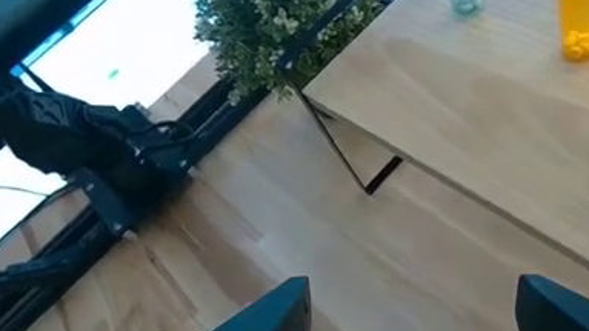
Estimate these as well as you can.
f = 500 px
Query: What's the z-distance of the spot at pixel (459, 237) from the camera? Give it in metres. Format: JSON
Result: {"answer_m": 0.424}
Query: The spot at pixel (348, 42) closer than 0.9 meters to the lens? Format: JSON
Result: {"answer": true}
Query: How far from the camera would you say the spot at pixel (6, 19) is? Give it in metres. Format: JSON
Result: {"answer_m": 0.855}
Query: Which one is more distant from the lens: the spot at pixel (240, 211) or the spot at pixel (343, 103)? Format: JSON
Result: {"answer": "spot at pixel (240, 211)"}
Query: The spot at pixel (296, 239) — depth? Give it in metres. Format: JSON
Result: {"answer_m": 0.513}
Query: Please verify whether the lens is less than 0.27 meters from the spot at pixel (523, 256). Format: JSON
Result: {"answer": false}
